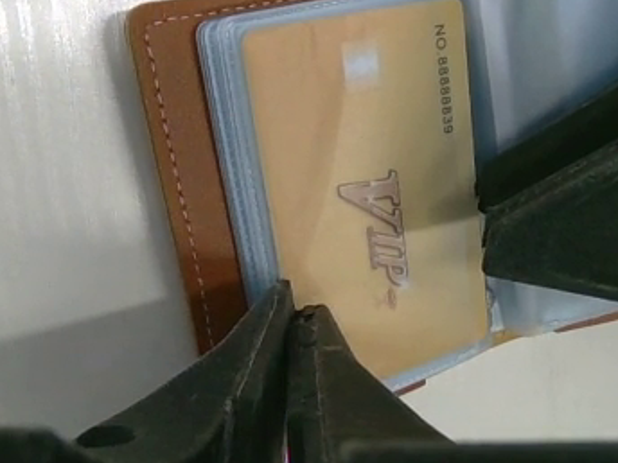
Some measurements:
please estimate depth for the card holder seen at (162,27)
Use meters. ~0.131 meters
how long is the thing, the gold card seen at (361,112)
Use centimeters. ~8.3 centimeters
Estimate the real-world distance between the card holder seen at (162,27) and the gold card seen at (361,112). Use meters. ~0.045 meters
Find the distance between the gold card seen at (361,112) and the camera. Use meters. ~0.150 meters
